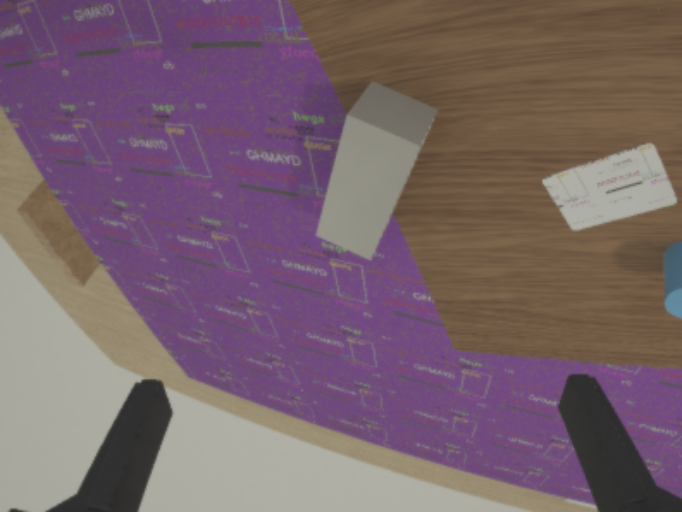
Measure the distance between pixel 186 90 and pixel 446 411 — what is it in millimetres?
542

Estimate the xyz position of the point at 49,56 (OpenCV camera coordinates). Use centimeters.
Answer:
(-30.2, -21.3, 42.2)

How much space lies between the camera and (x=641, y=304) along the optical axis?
36.6 cm

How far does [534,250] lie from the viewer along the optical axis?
379 millimetres

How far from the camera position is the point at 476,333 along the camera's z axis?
19.64 inches

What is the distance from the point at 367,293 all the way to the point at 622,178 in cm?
29.8

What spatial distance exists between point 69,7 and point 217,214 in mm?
268

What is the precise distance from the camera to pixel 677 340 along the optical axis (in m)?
0.375

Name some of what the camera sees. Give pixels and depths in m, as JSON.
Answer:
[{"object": "block", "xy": [372, 168], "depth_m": 0.325}, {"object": "card", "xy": [612, 187], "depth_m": 0.301}]

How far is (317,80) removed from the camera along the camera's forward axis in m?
0.342

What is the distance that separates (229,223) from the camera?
526 millimetres

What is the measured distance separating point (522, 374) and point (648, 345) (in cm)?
16.1

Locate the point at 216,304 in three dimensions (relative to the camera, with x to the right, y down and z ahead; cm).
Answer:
(-18.2, 6.8, 69.9)

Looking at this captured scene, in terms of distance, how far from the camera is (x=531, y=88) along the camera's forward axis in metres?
0.279

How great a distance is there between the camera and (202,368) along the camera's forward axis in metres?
0.971
